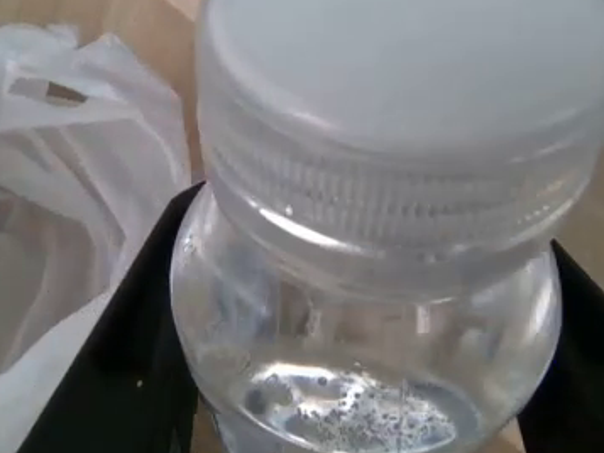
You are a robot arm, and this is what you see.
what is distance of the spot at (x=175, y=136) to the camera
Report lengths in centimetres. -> 32.2
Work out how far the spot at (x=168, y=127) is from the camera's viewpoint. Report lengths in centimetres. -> 31.7
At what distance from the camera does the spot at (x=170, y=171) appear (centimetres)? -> 32.2
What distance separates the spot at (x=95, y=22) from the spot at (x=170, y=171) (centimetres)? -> 13.6
